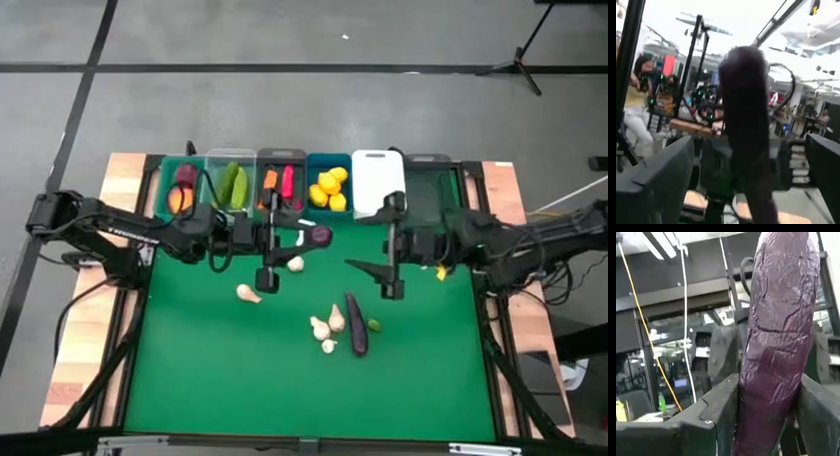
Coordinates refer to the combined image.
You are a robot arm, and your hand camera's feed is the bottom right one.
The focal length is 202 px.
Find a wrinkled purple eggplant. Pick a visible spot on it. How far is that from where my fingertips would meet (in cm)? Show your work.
Where the fingertips would meet: pixel (768, 381), depth ≈ 11.0 cm
Wrinkled purple eggplant: pixel (779, 325), depth ≈ 8.9 cm
Ahead = object depth − fingertip depth = 8.9 − 11.0 = -2.1 cm
Right of the fingertips ≈ 0.3 cm
Down from the fingertips ≈ -2.8 cm
Straight-line distance = √(ahead² + right² + down²) = √((-2.1)² + 0.3² + (-2.8)²) = 3.5 cm
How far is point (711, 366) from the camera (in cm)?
21.4
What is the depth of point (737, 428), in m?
0.093
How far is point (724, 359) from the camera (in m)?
0.203
